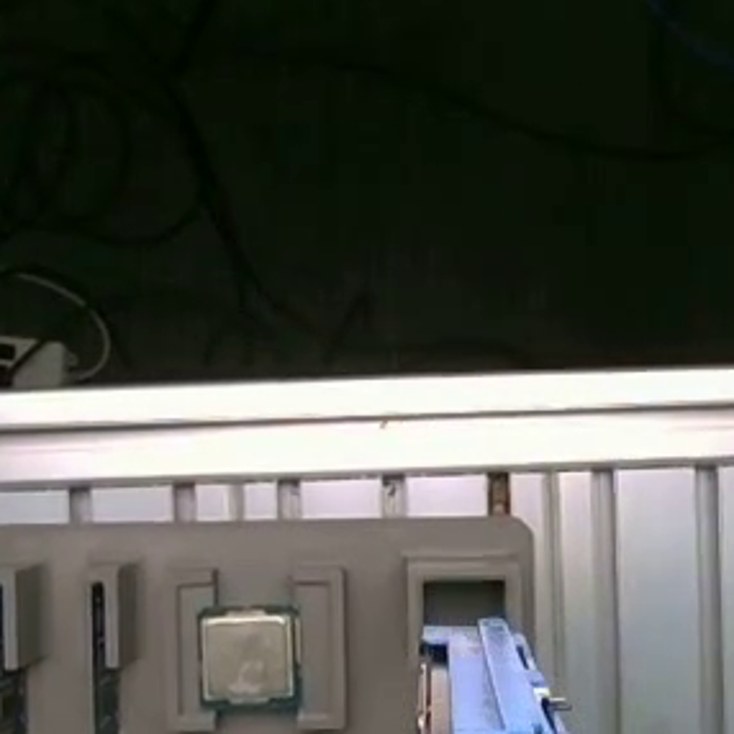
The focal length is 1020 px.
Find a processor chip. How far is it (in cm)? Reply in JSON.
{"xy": [250, 645], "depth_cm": 36.7}
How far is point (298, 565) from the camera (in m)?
0.375
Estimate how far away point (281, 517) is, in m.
0.385
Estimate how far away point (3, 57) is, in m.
1.216
